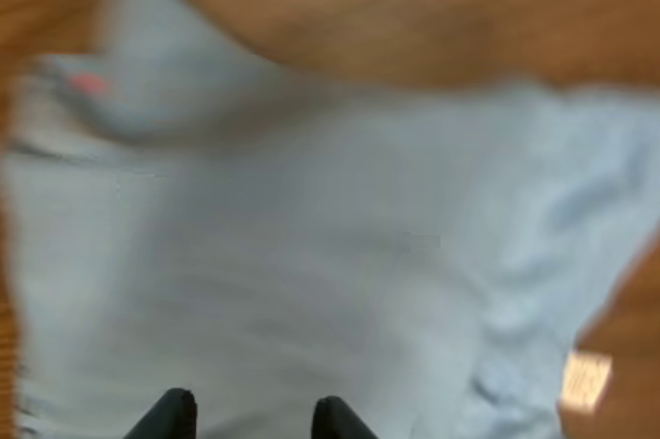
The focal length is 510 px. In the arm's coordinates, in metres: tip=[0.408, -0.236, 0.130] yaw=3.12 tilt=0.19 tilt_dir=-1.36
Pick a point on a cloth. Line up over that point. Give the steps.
Cloth: pixel (365, 243)
Where the gripper would land: (268, 232)
Gap right in the picture ≈ 0.042 m
Gap up in the picture ≈ -0.004 m
Picture right, in the arm's axes = (cos(yaw), sin(yaw)) = (cos(3.12), sin(3.12)) = (-1.000, 0.022)
Picture up, in the arm's axes = (-sin(yaw), cos(yaw)) = (-0.022, -1.000)
Move = gap right * picture right + gap up * picture up = 0.042 * (-1.000, 0.022) + (-0.004) * (-0.022, -1.000) = (-0.042, 0.005) m
Goal = tip + move = (0.408, -0.236) + (-0.042, 0.005) = (0.366, -0.231) m
Length of the move = sqrt((-0.042)^2 + 0.005^2) = 0.042 m
Already lined up (within 0.02 m)? 0.042 >= 0.02, so no
